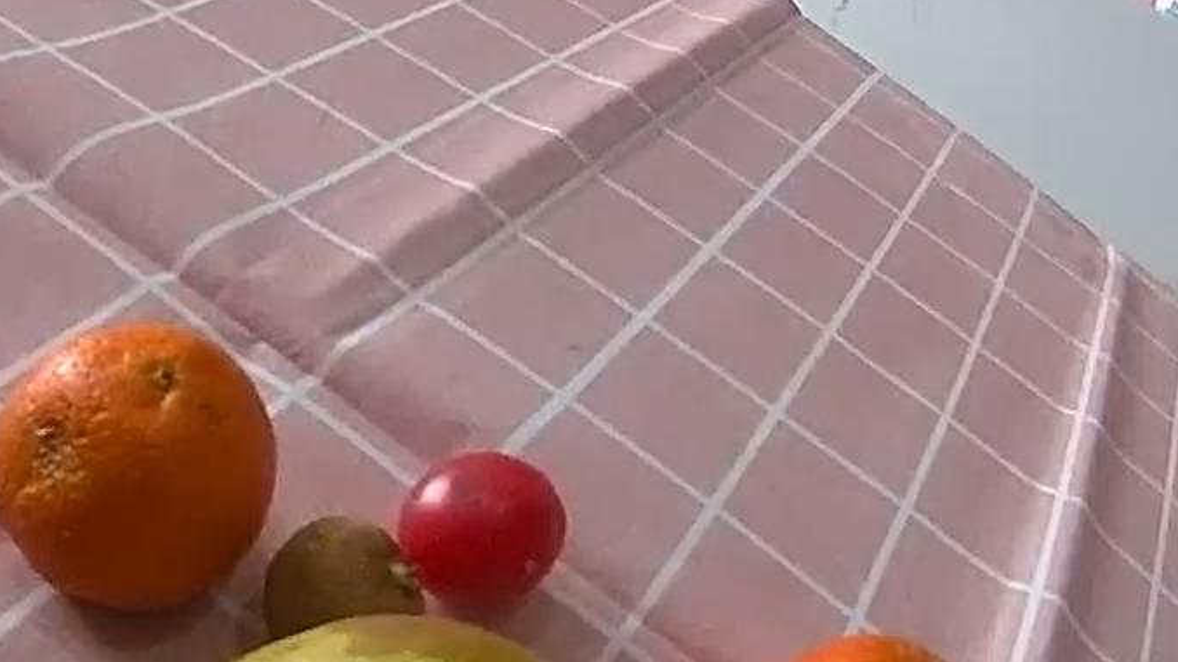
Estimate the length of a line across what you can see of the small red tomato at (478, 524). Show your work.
True size ≈ 2.7 cm
Endpoints: (426, 473), (537, 583)
Size in the image = √((537 − 426)² + (583 − 473)²) = 156 px
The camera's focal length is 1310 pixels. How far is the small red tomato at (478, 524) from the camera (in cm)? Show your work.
Distance from the camera = focal length × true size ÷ size in the image = 1310 × 2.7 ÷ 156 = 22.7 cm
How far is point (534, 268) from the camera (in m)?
0.30
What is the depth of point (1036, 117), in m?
1.41
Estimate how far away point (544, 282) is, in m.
0.30
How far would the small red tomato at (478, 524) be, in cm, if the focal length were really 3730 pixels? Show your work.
Distance from the camera = focal length × true size ÷ size in the image = 3730 × 2.7 ÷ 156 = 64.6 cm
